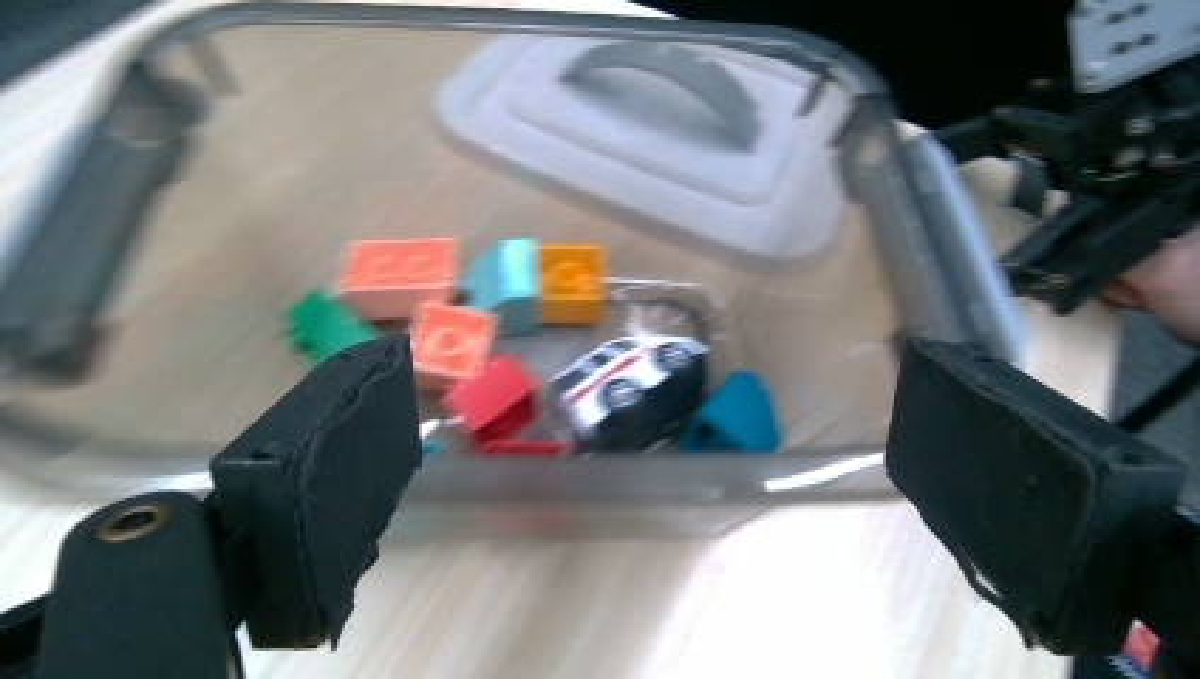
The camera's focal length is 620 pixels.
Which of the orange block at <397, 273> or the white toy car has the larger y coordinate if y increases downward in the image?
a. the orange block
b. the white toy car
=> b.
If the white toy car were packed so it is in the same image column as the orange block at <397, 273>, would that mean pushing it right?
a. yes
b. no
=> b.
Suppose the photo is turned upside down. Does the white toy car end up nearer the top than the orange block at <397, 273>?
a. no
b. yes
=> b.
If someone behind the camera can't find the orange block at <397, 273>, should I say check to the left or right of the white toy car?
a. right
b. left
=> b.
